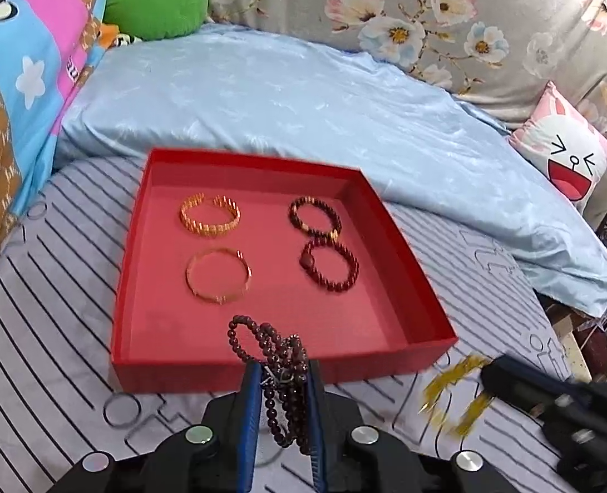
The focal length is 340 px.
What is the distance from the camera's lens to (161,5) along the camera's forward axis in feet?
2.251

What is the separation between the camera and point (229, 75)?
0.583 metres

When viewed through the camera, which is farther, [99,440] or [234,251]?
[234,251]

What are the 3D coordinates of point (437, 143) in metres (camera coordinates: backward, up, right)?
(-0.648, 0.216, 0.276)

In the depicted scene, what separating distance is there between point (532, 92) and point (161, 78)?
1.256 metres

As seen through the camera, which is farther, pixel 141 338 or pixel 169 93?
pixel 169 93

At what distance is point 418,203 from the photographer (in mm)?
463

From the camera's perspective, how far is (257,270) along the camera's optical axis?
30.2 centimetres

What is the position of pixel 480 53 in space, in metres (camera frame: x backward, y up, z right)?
(-0.962, 0.698, 0.634)

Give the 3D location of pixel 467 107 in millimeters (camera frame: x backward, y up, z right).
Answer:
(-1083, 521, 603)

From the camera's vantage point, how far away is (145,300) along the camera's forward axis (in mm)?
242

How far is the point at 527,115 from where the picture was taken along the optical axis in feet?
3.409

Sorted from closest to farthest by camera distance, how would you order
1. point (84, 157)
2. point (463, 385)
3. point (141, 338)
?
1. point (141, 338)
2. point (463, 385)
3. point (84, 157)

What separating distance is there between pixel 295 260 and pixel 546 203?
0.742 metres

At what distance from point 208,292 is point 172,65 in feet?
1.705

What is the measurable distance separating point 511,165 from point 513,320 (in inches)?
25.06

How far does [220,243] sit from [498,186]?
0.581m

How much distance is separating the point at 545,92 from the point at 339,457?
4.720 ft

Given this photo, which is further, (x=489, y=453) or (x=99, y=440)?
(x=489, y=453)

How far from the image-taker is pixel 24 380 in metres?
0.162

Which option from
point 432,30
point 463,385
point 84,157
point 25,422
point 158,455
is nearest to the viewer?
point 158,455

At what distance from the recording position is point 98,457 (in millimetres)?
58

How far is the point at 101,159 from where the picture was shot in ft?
1.183
